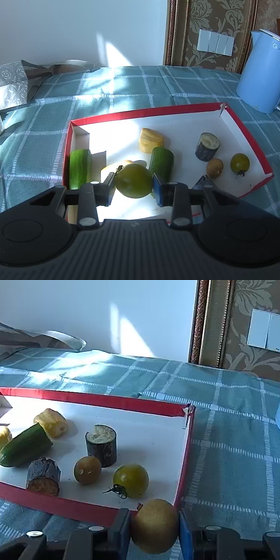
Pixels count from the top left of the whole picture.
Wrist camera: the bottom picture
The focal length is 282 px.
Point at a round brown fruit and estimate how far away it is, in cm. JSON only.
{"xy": [156, 524], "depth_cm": 12.6}
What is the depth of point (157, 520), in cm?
12.7
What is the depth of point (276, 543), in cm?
8.1
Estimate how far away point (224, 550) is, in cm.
8.0
